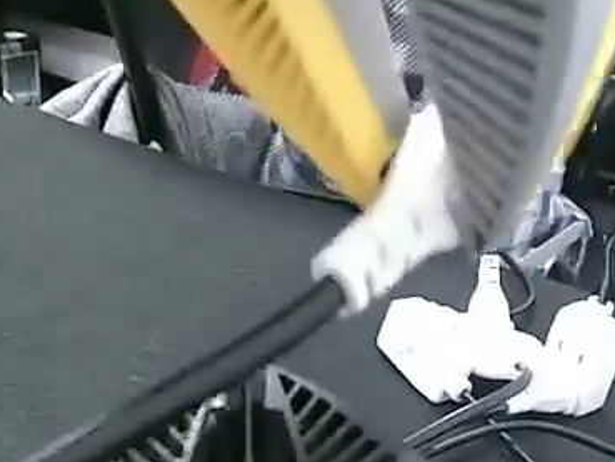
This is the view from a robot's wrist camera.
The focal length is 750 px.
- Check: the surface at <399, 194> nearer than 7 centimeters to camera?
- no
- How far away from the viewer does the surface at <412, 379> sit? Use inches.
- approx. 14.1 inches
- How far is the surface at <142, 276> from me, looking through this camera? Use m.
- approx. 0.429 meters
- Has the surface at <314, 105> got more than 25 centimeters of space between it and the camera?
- no
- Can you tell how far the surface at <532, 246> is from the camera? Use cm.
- approx. 77.8 centimeters
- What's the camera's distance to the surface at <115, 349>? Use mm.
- approx. 367 millimeters
